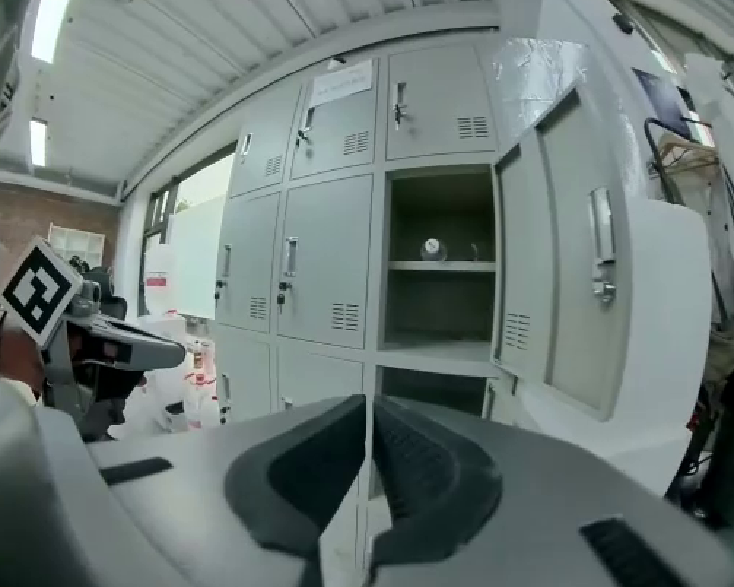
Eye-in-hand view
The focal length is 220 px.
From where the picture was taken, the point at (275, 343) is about 23.3 inches away.
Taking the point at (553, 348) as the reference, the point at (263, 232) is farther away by 14.4 inches.
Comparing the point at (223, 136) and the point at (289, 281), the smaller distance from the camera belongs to the point at (289, 281).
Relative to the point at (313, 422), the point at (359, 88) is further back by 16.9 inches.
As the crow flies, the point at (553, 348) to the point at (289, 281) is 22.9 inches.
